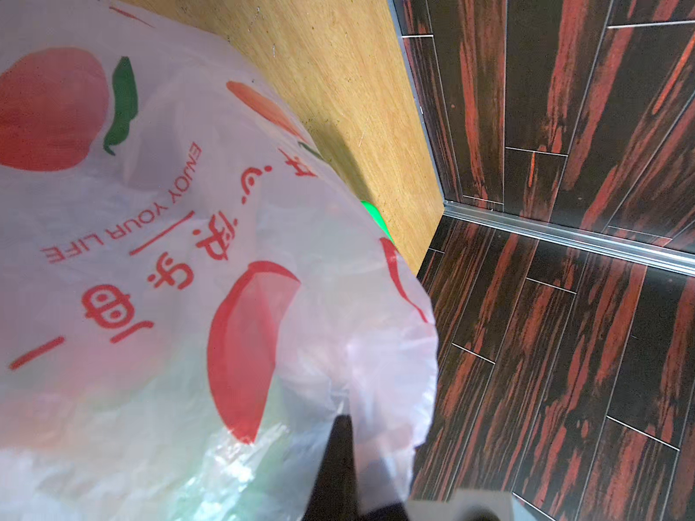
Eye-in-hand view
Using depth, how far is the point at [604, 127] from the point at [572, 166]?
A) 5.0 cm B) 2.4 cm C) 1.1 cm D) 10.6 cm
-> D) 10.6 cm
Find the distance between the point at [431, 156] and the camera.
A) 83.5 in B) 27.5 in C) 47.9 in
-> B) 27.5 in
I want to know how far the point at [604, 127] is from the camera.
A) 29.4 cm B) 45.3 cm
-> B) 45.3 cm
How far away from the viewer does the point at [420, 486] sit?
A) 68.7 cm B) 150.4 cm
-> A) 68.7 cm
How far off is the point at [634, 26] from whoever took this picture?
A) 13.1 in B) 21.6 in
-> A) 13.1 in
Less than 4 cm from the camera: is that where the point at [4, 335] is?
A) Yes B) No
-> B) No
